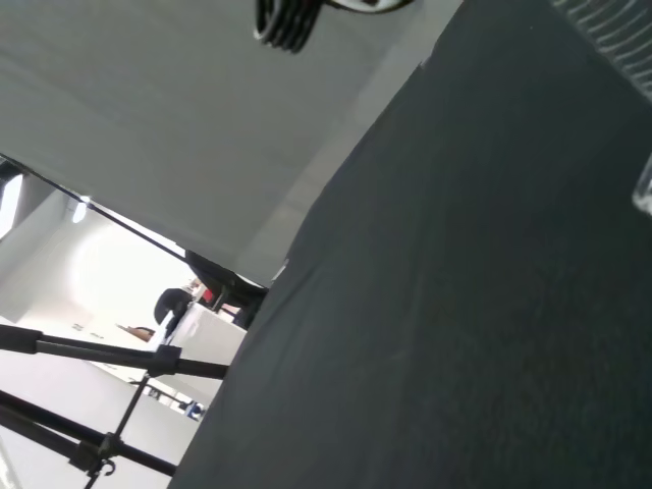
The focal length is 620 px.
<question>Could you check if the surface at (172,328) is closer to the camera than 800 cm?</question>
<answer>yes</answer>
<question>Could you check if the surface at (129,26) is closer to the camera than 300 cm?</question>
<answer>yes</answer>
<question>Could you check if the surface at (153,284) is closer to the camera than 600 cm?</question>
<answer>no</answer>
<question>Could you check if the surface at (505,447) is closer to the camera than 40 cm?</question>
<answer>yes</answer>
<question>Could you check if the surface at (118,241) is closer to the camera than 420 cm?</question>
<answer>no</answer>
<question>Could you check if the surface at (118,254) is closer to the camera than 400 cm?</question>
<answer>no</answer>
